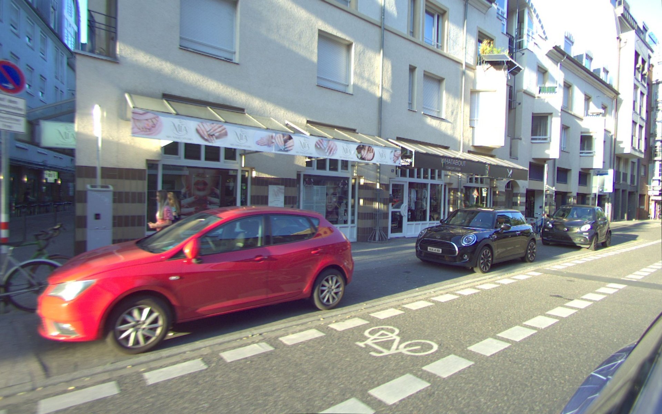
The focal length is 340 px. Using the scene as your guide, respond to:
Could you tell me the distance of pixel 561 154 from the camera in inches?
866

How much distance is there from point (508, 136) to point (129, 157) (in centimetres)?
1727

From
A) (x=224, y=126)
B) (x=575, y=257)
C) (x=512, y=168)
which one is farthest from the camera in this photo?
(x=512, y=168)

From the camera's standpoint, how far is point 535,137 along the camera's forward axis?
22216mm

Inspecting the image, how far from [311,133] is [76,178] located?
17.1 ft

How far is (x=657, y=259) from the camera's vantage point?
9.59 metres

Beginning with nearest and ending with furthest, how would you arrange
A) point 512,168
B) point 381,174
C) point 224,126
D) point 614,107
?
point 224,126
point 381,174
point 512,168
point 614,107

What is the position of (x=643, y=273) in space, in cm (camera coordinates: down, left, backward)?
(150, -701, -756)

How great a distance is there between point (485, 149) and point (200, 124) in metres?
13.8

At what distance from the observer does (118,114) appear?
24.3ft

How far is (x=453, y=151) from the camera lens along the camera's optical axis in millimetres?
13470

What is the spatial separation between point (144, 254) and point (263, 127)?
21.0 feet

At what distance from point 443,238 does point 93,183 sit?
303 inches

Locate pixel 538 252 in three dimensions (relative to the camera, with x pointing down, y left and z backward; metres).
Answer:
(1.48, -6.66, -10.78)

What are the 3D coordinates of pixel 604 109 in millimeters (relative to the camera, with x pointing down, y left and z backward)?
(-6375, -19699, -24251)

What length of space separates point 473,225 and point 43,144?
10.4m

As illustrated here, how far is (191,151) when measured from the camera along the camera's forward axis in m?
15.1

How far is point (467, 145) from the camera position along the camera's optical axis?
15.5 meters

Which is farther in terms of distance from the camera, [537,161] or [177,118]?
[537,161]

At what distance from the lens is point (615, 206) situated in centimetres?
2934

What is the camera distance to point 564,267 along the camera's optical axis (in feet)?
27.4

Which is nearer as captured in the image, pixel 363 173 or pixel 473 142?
pixel 363 173

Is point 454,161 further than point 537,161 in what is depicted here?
No
